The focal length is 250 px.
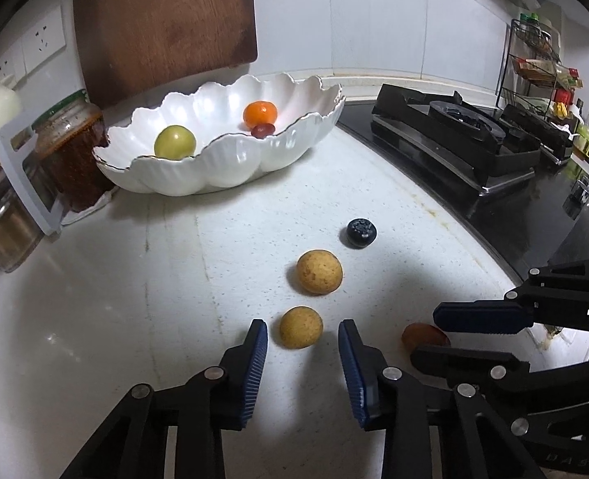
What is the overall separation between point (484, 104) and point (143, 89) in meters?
0.904

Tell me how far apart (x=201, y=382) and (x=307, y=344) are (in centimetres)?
6.4

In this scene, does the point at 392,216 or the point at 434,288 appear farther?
the point at 392,216

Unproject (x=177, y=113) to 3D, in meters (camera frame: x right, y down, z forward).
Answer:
(-0.174, -0.190, 0.314)

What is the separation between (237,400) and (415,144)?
1.026ft

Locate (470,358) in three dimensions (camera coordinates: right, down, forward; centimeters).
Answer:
(7.4, 4.8, 7.8)

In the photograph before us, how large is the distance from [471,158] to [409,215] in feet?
0.345

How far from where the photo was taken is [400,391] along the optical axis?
0.062 m

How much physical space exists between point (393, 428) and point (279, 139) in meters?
0.177

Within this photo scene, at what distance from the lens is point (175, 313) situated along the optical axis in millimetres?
145

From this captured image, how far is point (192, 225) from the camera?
0.656 ft

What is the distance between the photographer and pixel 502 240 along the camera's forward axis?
0.165 m

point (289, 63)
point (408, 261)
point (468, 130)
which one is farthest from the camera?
point (289, 63)

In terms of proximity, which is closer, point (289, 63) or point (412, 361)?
point (412, 361)

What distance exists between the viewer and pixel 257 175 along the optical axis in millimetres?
220

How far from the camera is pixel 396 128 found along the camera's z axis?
0.294 meters

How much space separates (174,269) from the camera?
0.557 ft

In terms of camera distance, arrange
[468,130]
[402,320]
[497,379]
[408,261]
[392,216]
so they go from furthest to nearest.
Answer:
[468,130]
[392,216]
[408,261]
[402,320]
[497,379]

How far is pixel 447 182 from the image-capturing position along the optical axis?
0.224 meters

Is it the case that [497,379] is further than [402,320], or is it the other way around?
[402,320]

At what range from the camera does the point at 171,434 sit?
9.4 cm

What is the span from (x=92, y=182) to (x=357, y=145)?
325 millimetres

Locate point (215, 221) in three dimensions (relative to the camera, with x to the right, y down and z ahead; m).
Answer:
(-0.065, -0.016, 0.202)
